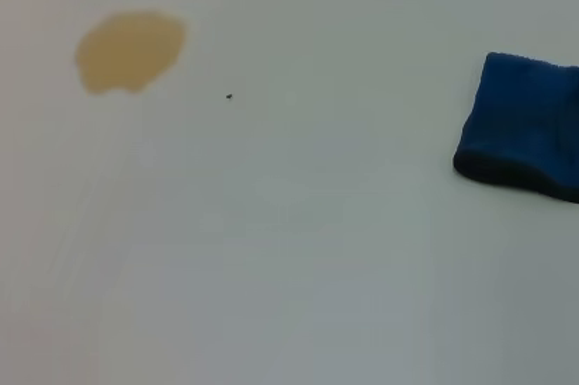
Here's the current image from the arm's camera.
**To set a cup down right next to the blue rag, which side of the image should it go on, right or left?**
right

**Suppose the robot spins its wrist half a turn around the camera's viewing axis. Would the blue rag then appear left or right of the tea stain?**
left

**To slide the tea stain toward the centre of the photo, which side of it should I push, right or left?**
left

